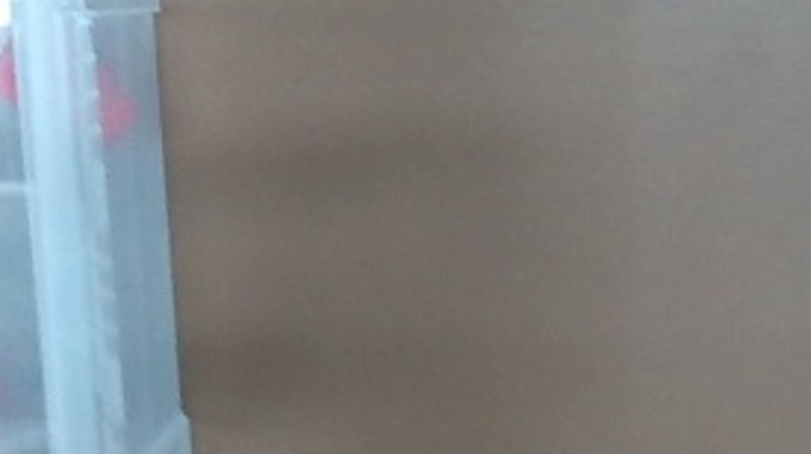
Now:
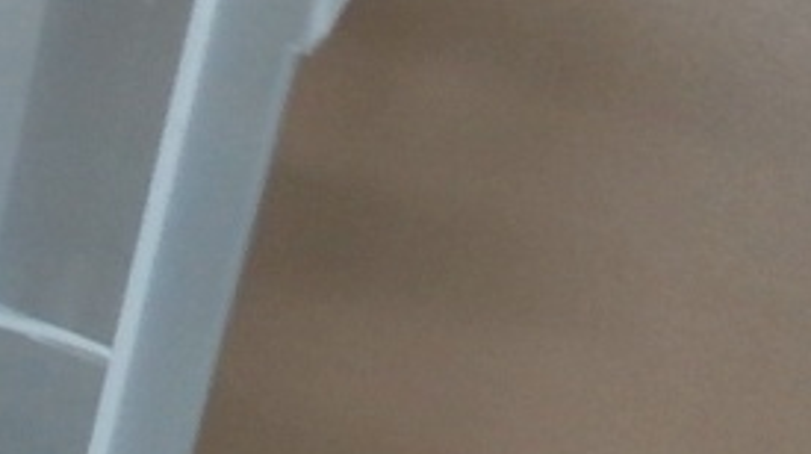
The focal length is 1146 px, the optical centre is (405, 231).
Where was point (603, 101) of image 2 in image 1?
[787, 56]
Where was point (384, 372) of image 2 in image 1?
[701, 287]
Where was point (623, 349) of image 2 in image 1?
out of view
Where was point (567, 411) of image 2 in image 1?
out of view
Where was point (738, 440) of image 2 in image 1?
out of view
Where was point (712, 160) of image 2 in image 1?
out of view
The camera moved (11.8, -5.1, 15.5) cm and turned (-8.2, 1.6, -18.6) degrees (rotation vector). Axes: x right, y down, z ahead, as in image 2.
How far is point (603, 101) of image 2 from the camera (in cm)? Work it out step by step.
Match in image 1: (787, 56)
Lens distortion: small
Without the rotation = (787, 56) rotated by (8.2, -1.6, 18.6) degrees = (824, 19)
Shift in x = 824 - 603 = 221 px
Pixels from centre = 824 - 405 = 419 px
Depth = (focal length * move right - pixels from centre * move ahead) / shift = (1146 * 11.8 - 419 * 15.5) / 221 = (13522.8 - 6494.5) / 221 = 7028.3 / 221 = 31.8 cm
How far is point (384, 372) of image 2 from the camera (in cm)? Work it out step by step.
Match in image 1: (701, 287)
Lens distortion: small
Without the rotation = (701, 287) rotated by (8.2, -1.6, 18.6) degrees = (660, 211)
Shift in x = 660 - 384 = 276 px
Pixels from centre = 660 - 405 = 255 px
Depth = (focal length * move right - pixels from centre * move ahead) / shift = (1146 * 11.8 - 255 * 15.5) / 276 = (13522.8 - 3952.5) / 276 = 9570.3 / 276 = 34.7 cm
